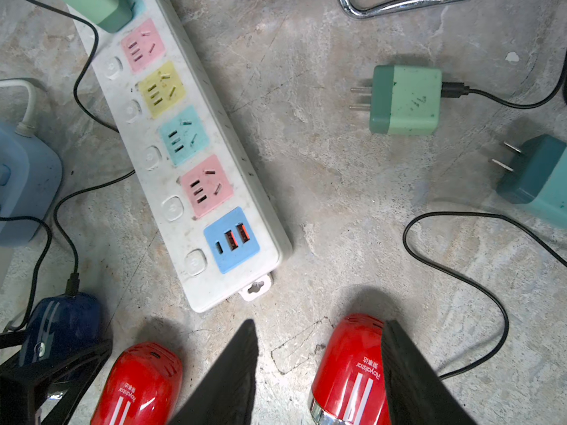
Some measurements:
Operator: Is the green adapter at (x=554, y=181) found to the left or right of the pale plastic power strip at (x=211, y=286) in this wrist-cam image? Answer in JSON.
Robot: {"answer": "right"}
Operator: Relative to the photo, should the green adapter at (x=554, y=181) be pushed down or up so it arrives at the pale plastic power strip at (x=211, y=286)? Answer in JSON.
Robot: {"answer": "down"}
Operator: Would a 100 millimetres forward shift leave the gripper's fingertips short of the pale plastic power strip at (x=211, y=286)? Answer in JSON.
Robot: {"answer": false}
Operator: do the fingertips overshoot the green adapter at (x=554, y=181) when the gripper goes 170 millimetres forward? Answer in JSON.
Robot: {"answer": true}
